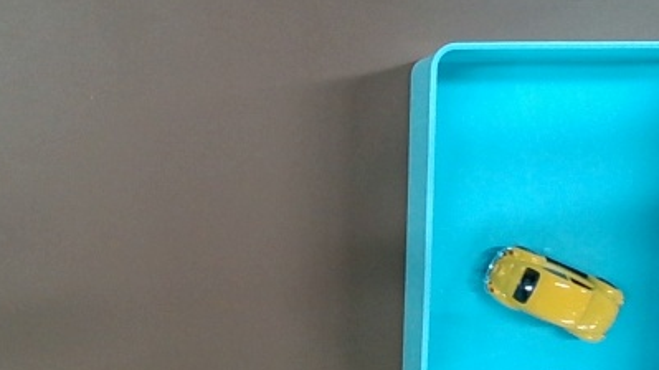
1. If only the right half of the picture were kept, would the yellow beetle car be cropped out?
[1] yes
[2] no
[2] no
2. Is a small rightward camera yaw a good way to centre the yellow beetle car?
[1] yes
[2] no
[1] yes
